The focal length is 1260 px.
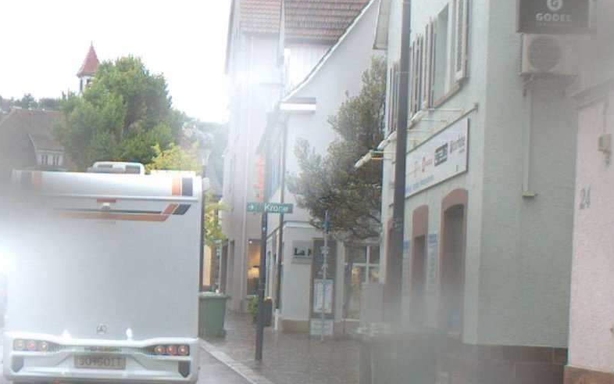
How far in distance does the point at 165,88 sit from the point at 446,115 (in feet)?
119

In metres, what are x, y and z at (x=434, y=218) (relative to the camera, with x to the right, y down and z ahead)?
(1.99, 0.41, 20.28)

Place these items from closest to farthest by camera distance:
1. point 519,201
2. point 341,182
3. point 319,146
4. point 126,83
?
point 519,201, point 341,182, point 319,146, point 126,83

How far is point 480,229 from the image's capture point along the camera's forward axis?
1714 cm

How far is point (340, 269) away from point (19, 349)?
78.4 ft

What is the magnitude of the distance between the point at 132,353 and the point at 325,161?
63.4 feet

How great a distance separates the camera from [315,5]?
42.8 meters

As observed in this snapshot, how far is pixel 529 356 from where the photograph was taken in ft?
55.0

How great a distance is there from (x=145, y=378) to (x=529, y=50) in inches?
256

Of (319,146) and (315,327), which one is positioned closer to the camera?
(315,327)

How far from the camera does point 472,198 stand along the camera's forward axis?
17.6 meters

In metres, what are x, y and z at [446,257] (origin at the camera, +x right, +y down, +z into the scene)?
(2.07, 0.95, 19.32)

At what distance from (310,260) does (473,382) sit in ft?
66.2

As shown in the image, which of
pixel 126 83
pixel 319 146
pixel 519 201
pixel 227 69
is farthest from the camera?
pixel 227 69

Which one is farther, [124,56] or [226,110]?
[226,110]

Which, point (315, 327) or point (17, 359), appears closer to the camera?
point (17, 359)

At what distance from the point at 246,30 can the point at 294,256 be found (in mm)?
19385

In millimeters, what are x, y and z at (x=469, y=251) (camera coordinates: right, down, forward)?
(2207, 787, 17687)

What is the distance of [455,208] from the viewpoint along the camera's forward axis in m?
19.2

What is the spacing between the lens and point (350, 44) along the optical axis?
37.5m

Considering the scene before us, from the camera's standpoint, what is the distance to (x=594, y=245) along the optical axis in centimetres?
1300

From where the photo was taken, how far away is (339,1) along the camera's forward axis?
1687 inches

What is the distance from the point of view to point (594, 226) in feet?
42.8
